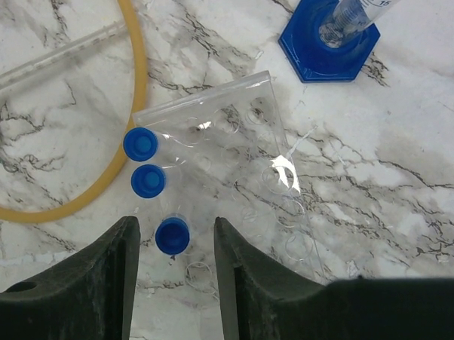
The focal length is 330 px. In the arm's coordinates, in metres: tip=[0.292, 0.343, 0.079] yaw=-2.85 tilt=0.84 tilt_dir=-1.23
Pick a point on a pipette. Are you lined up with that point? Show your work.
Pipette: pixel (29, 69)
Where the gripper would land if it went straight down: (175, 224)
Error right in the image: about -0.095 m
Error up in the image: about 0.088 m
Image right, in the arm's axes = (cos(yaw), sin(yaw)) = (cos(-2.85), sin(-2.85)) = (-0.958, -0.287)
Image up, in the arm's axes = (-sin(yaw), cos(yaw)) = (0.287, -0.958)
Move = error right * image right + error up * image up = -0.095 * (-0.958, -0.287) + 0.088 * (0.287, -0.958) = (0.116, -0.057) m
New position = tip + move = (0.292, 0.343) + (0.116, -0.057) = (0.408, 0.286) m
Length of the move = sqrt(0.116^2 + (-0.057)^2) = 0.129 m
Lined up (within 0.02 m)? 0.129 >= 0.02, so no
